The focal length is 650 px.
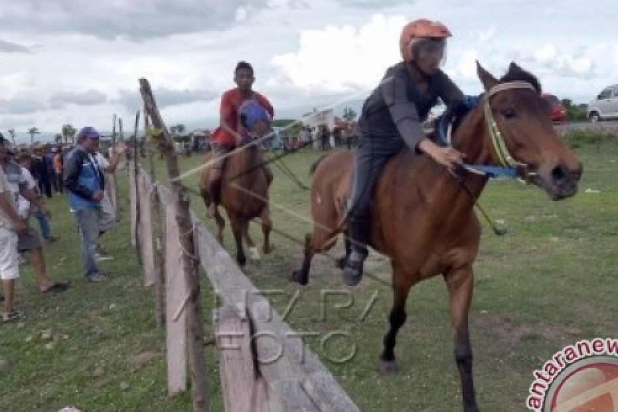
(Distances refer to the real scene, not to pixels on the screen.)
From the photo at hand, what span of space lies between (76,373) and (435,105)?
3.69 meters

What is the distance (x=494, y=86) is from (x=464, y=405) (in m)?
1.96

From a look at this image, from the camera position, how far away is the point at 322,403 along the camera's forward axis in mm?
1758

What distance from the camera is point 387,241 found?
4.83 meters

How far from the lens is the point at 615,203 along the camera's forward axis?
37.5ft

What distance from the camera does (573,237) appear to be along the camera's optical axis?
30.1 feet

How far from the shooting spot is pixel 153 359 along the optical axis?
5539mm

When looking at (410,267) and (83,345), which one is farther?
(83,345)

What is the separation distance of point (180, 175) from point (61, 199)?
19.5m

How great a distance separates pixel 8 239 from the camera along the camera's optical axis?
273 inches

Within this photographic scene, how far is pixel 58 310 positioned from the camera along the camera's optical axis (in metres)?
7.35

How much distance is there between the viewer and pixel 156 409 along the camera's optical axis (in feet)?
15.2

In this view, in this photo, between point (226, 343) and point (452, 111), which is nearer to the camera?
point (226, 343)

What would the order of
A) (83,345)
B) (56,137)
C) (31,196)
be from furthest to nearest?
(56,137), (31,196), (83,345)

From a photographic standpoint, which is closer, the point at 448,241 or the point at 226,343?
the point at 226,343

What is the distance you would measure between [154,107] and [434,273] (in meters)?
2.25

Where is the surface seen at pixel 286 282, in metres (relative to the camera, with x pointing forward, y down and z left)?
(7.70, 0.91, 0.27)

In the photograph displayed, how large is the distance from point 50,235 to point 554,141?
10.8 m

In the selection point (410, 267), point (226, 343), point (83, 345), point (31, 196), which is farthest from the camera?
point (31, 196)

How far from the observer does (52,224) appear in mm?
14702

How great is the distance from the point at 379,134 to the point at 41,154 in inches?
788

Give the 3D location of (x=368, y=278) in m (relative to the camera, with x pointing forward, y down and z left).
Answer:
(7.76, 0.88, -0.71)

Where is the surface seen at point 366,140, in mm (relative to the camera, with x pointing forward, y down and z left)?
(5062, -504, -442)
